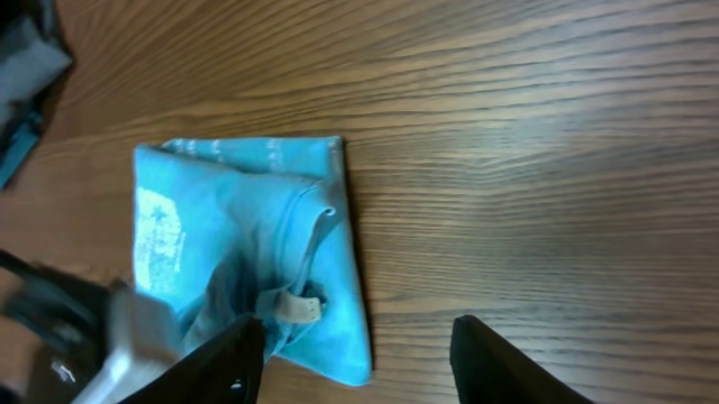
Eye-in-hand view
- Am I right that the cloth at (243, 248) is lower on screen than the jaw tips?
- no
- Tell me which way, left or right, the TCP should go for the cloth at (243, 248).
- left
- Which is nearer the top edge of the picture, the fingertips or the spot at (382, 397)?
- the fingertips
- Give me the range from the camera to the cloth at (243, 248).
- 27.3 centimeters
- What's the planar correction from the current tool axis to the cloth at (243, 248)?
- left: 8.6 centimeters, down: 7.5 centimeters
